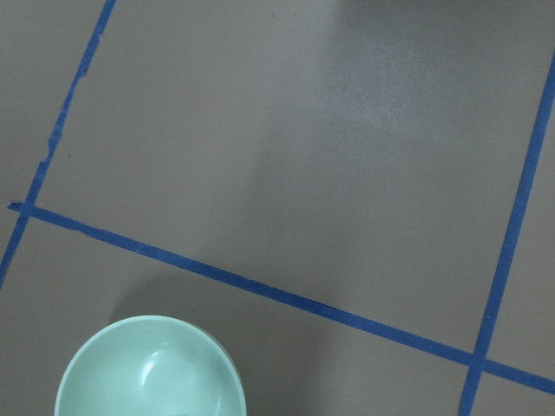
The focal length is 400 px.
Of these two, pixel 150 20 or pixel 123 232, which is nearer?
pixel 123 232

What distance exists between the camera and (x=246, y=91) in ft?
1.149

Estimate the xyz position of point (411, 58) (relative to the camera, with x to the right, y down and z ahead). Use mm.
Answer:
(113, -126, 341)

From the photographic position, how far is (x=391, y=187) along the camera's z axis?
1.074 ft

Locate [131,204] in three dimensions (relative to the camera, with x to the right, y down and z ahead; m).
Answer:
(-0.127, -0.001, 0.346)

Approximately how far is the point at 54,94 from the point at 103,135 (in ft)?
0.215

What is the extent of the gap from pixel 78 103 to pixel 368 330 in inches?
12.62

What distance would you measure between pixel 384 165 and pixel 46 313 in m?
0.311

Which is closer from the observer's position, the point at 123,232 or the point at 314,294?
the point at 314,294

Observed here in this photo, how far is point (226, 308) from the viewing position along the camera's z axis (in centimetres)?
32.6

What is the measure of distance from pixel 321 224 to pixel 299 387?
129mm

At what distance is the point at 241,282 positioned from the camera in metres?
0.328

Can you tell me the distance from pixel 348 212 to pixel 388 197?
1.37 inches

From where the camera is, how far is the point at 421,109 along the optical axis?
334 mm

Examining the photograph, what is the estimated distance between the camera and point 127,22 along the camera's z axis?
37.1 cm

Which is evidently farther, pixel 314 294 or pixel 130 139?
pixel 130 139

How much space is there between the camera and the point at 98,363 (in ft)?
0.964

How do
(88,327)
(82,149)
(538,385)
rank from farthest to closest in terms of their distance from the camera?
1. (82,149)
2. (88,327)
3. (538,385)

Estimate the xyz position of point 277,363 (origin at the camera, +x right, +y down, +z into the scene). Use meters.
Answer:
(-0.001, 0.124, 0.317)

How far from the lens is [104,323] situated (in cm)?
33.4

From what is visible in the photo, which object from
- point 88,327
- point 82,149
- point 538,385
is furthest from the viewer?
point 82,149

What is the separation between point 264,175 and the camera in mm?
339

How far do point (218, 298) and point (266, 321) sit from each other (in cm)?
4.4
